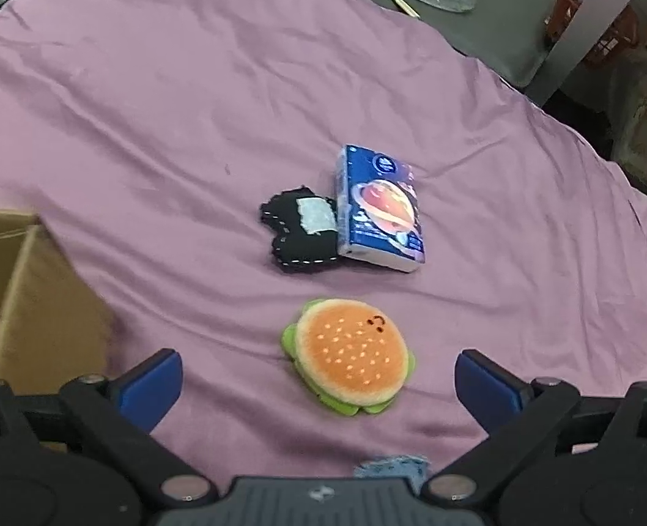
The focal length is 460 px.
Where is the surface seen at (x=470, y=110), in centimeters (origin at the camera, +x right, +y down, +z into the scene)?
(11.9, -12.2, 33.9)

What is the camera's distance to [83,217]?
0.238 metres

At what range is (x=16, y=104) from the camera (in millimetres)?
268

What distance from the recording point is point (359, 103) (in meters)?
0.326

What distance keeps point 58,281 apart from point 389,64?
31.6 cm

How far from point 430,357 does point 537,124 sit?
0.782 ft

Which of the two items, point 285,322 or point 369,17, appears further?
point 369,17

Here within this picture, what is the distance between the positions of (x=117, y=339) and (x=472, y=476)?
0.185m

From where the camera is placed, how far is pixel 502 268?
27.7 centimetres

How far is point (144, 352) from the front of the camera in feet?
0.668

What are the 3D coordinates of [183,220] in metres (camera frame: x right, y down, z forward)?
(-0.080, -0.024, 0.252)

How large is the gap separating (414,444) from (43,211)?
24.4cm

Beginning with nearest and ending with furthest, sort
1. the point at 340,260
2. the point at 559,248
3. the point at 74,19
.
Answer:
the point at 340,260 < the point at 559,248 < the point at 74,19

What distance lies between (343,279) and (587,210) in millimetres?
205

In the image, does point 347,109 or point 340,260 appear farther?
point 347,109

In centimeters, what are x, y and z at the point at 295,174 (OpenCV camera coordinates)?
(-1.8, -5.6, 28.4)

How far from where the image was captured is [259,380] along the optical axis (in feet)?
0.687

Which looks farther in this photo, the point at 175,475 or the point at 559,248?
the point at 559,248

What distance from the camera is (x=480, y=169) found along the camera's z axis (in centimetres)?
31.2

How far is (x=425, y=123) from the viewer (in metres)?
0.329

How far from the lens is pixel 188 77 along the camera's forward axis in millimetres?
306

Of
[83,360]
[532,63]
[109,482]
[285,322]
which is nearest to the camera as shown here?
[109,482]
